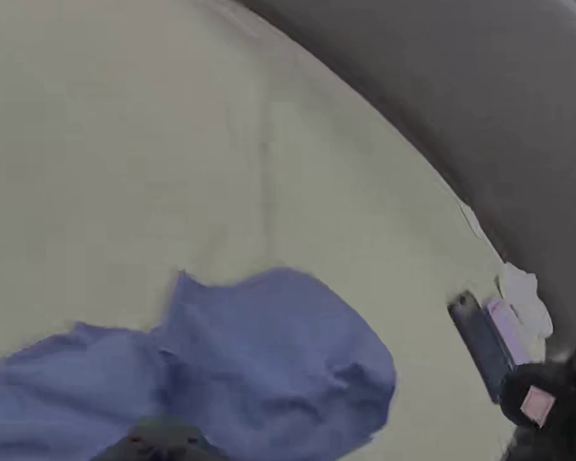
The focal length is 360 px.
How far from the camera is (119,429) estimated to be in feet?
0.447

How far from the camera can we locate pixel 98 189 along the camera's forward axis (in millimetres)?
326

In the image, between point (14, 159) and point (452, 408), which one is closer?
point (14, 159)

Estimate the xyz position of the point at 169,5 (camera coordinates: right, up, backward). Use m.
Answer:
(-0.268, 0.618, -0.824)

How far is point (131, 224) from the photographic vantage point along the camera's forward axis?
0.318 meters

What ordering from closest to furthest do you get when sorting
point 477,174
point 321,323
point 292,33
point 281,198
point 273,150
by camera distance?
point 321,323
point 281,198
point 273,150
point 477,174
point 292,33

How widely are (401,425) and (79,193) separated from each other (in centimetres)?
39.8

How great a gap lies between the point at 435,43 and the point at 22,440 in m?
0.936

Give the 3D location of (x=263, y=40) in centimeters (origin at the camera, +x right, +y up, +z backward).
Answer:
(-3.3, 49.9, -88.2)

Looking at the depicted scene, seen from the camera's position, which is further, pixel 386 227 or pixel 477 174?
pixel 477 174

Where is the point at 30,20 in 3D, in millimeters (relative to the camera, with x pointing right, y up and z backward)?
(-462, 443, -508)

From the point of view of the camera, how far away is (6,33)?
44.6cm

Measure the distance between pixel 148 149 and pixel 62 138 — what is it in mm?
104

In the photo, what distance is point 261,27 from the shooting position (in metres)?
0.983

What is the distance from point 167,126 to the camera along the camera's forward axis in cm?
44.6

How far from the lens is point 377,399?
0.667ft

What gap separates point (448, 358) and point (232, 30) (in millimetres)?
864

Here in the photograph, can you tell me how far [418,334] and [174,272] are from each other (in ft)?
0.993

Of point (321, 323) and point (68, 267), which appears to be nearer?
point (321, 323)

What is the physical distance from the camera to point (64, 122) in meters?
0.364

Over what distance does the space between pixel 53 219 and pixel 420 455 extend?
16.92 inches

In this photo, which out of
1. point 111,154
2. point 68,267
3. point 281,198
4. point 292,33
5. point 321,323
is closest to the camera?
point 321,323

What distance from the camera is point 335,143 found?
638 mm
